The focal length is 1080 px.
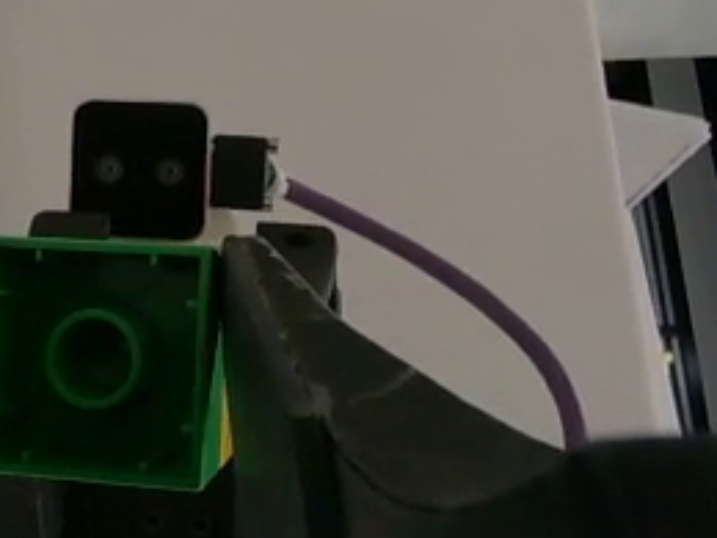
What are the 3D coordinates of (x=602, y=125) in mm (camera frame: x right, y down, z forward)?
(194, -118, 912)

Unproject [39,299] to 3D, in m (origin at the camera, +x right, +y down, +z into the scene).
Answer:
(-0.042, 0.004, 0.140)

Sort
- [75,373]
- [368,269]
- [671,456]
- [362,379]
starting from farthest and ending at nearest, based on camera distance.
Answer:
[368,269] > [75,373] > [362,379] > [671,456]

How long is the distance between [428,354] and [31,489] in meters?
0.683

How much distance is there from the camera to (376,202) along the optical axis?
0.879 meters

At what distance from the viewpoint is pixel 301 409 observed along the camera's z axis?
88 millimetres

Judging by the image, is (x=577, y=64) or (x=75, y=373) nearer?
(x=75, y=373)

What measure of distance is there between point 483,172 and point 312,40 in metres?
0.175

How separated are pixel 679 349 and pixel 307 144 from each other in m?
3.211

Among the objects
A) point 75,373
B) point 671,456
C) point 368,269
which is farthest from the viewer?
point 368,269

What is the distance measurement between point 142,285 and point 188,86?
756 millimetres

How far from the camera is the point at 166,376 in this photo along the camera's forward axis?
140 mm

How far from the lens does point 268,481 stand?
104mm

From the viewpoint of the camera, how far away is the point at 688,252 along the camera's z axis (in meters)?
3.862

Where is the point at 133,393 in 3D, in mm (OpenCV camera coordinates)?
(-29, 16, 140)

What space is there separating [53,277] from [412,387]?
6.4 cm

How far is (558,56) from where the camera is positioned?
0.914 metres

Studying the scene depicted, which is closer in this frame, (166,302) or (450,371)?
(166,302)

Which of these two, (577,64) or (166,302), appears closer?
(166,302)

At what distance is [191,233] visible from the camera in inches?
12.51

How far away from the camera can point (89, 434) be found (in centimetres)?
14.0

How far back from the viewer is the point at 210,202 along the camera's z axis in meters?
0.322

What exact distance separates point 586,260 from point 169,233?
2.042 feet
